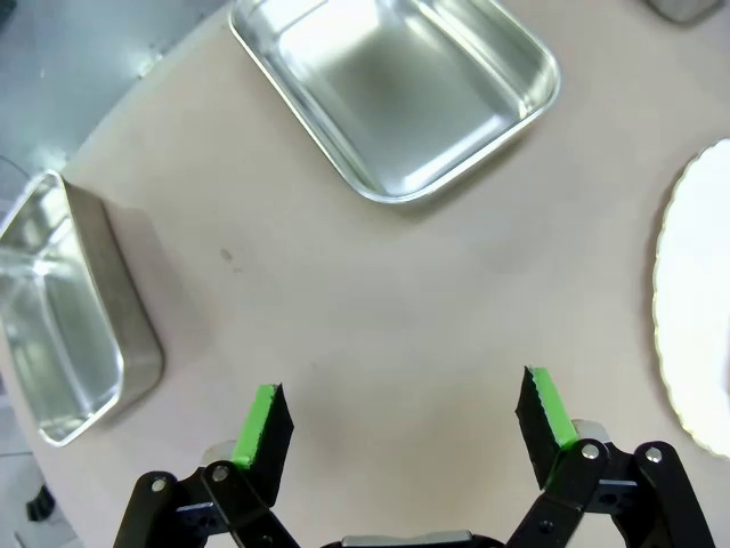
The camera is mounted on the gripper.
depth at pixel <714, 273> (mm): 193
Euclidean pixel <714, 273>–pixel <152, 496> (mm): 298
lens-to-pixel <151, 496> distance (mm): 82
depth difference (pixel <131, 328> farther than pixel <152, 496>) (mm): 153
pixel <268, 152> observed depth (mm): 258
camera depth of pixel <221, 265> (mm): 259
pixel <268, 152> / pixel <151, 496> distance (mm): 223
